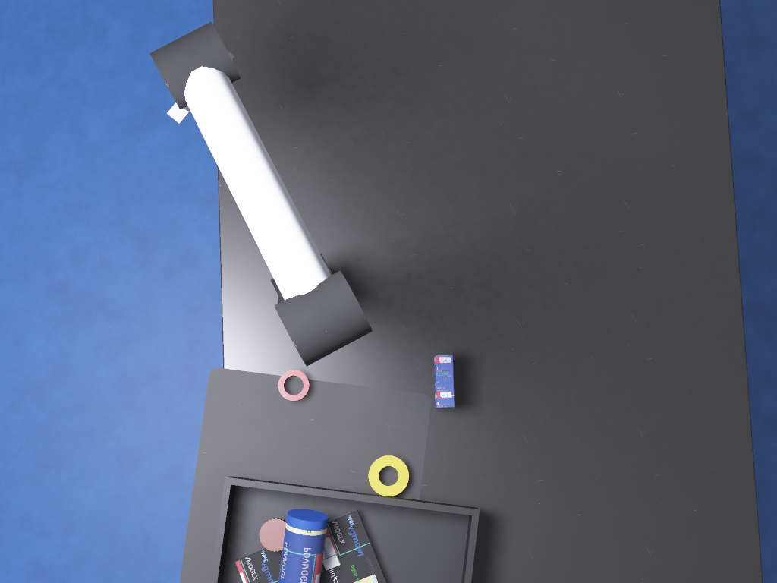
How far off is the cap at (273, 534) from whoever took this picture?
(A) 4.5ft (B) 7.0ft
B

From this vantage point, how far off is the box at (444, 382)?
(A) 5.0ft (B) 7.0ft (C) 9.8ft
B

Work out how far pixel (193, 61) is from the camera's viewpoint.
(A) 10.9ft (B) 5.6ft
B

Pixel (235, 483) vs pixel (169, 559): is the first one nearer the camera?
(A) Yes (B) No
A

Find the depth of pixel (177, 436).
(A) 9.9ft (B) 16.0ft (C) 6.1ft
A

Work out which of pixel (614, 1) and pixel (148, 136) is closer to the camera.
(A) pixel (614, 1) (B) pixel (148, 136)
A

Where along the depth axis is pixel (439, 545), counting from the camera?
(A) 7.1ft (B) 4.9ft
A

